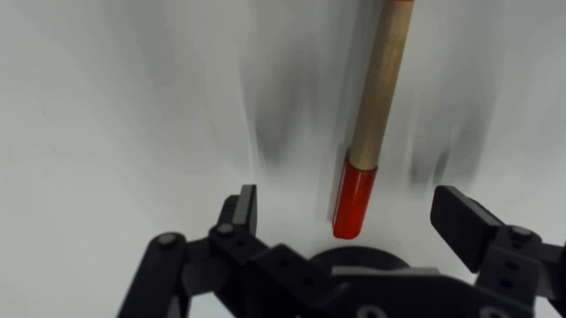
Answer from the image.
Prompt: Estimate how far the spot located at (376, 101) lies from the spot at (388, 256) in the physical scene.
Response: Around 4.1 in.

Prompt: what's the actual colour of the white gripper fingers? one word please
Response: black

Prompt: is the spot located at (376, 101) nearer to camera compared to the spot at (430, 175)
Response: yep

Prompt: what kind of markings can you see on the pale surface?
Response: it has soft, blurry grey streaks that look like shadows or reflections.

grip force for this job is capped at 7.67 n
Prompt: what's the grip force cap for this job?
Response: the grip force is capped at 7.67 n.

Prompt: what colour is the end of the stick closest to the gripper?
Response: bright glossy red

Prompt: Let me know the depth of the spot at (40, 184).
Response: I'd say 8.5 in.

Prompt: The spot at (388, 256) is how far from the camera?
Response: Estimated at 7.9 in.

